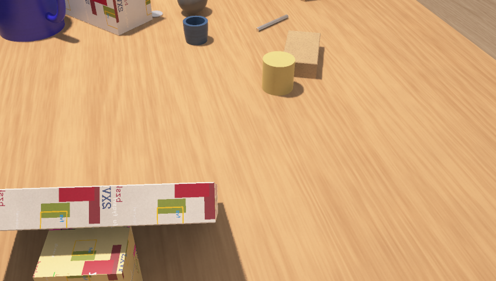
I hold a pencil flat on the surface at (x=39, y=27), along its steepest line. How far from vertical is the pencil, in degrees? 0°.
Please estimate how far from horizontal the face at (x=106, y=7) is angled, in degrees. 90°.
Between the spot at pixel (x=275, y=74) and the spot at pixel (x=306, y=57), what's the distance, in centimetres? 6.2 cm.
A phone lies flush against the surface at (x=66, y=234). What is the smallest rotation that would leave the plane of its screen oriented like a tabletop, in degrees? 0°.
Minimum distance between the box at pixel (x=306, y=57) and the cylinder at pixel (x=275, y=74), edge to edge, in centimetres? 0.8 cm.
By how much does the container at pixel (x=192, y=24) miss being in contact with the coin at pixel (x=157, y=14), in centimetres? 7.5 cm.
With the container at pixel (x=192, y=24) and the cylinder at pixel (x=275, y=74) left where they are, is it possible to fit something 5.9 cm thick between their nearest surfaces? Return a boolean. True
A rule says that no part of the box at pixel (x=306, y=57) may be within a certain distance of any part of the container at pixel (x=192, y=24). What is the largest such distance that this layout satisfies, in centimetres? 10.1 cm.
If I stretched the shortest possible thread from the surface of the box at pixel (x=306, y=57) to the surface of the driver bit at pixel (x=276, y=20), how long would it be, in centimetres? 4.8 cm.
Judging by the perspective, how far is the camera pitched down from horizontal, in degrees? 39°.
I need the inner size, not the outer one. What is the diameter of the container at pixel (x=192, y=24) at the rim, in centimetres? 2.4 cm.
